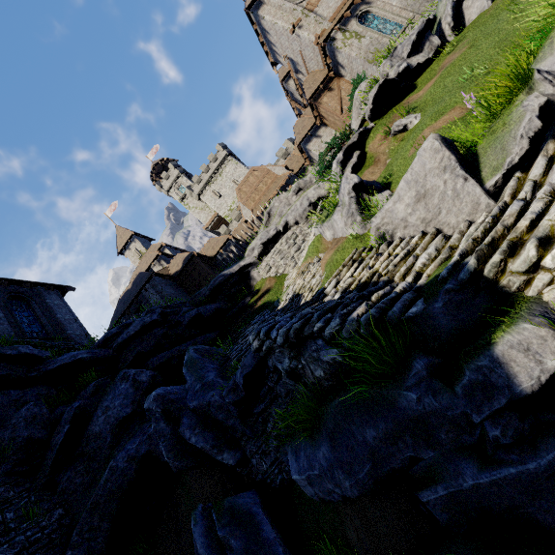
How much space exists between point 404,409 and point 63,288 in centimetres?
2531

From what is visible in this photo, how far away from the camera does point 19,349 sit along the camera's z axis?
14.2m

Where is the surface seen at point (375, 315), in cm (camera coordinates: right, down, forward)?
(141, 54, 441)

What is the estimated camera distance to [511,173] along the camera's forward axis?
16.5 feet

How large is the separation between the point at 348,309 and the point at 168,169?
246 feet

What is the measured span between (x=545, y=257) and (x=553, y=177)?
204 centimetres

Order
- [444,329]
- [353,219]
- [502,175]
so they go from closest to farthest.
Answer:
[444,329]
[502,175]
[353,219]

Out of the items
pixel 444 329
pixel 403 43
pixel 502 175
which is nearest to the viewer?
pixel 444 329

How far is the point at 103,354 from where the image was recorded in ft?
52.0

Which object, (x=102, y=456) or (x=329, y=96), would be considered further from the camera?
(x=329, y=96)

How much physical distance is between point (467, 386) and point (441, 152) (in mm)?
4547

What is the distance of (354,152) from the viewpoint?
13028 millimetres

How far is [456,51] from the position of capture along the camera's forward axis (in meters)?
11.9

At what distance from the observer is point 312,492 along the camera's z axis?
5.53m

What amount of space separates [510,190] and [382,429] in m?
4.22

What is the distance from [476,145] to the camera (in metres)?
6.14

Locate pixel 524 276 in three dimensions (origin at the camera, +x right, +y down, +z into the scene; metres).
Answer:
(2.72, -0.02, 3.34)

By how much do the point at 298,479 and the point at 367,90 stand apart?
15.0 meters

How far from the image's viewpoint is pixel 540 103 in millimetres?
4871

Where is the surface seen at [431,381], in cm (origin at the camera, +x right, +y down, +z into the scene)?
(165, 111, 331)

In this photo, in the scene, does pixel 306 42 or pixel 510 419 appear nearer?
pixel 510 419

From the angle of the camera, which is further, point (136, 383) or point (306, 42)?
point (306, 42)

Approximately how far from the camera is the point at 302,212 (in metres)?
20.1
